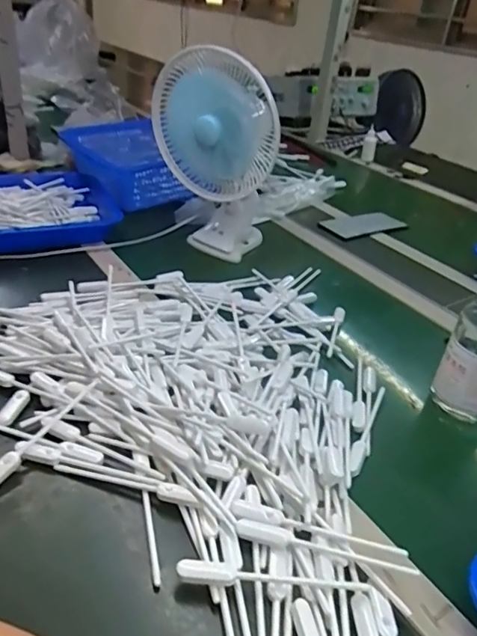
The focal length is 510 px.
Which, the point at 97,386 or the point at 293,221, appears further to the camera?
the point at 293,221

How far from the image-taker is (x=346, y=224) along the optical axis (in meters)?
1.046

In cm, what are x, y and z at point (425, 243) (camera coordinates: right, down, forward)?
(46.7, -18.5, 126.8)

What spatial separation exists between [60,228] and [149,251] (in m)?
0.154

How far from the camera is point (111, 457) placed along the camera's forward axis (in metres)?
0.474

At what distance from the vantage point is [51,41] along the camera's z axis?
1719 mm

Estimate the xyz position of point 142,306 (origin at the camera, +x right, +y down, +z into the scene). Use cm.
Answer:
(-12.7, -1.5, 67.4)

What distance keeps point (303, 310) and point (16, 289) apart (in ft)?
1.378

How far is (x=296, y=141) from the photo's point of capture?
1669mm

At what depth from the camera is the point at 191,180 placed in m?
0.840

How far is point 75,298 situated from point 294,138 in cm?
118.3

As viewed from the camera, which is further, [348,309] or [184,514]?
[348,309]

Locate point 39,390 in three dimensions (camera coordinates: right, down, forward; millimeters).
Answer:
(-209, 76, 535)

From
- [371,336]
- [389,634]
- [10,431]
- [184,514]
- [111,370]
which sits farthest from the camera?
[371,336]

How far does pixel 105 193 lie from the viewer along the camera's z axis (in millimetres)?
1034

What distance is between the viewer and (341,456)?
0.503 meters

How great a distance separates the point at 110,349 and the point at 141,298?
0.491 ft

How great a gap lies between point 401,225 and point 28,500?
0.906 meters

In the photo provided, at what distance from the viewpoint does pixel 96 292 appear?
0.712m

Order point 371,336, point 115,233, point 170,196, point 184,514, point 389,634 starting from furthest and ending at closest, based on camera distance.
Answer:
point 170,196 → point 115,233 → point 371,336 → point 184,514 → point 389,634

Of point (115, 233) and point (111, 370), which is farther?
point (115, 233)

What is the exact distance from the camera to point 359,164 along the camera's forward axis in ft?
4.825

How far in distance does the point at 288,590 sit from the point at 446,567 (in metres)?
0.286
